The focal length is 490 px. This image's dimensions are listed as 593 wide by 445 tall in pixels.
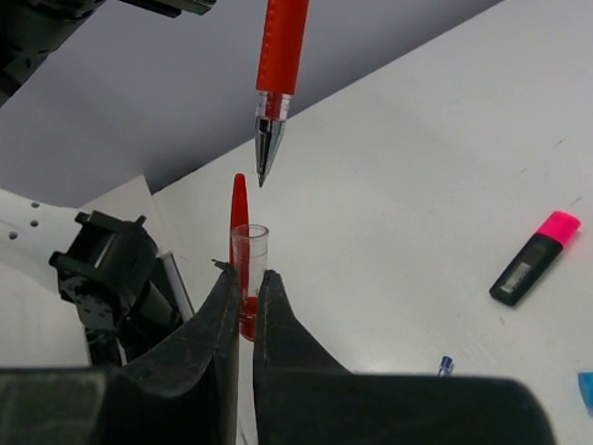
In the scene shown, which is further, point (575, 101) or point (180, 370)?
point (575, 101)

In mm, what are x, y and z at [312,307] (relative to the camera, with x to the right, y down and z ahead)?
(15, 84, 478)

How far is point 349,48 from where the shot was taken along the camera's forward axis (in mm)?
754

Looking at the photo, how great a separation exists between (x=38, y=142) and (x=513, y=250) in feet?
1.94

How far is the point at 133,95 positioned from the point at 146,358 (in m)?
0.63

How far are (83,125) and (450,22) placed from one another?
601 millimetres

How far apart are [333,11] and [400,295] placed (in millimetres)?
454

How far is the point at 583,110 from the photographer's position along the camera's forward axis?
0.55m

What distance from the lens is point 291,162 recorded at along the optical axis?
645 mm

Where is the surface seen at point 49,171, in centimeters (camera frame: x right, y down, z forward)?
(-34.7, -7.1, 66.1)

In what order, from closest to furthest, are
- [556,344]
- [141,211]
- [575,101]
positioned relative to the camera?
1. [556,344]
2. [575,101]
3. [141,211]

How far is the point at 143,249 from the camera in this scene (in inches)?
17.13

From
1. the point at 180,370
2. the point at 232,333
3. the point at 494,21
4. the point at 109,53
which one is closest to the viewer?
the point at 180,370

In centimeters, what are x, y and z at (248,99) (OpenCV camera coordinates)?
(-7.3, -18.6, 72.8)

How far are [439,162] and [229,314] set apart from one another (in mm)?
499

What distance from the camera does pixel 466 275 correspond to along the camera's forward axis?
0.45m

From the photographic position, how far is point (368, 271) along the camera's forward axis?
48.7cm

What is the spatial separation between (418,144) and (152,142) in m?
0.38

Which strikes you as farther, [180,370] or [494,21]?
[494,21]

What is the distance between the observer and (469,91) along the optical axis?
636 millimetres

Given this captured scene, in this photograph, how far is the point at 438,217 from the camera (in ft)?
1.67

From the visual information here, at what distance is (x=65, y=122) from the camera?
2.075ft

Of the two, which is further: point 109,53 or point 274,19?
point 109,53
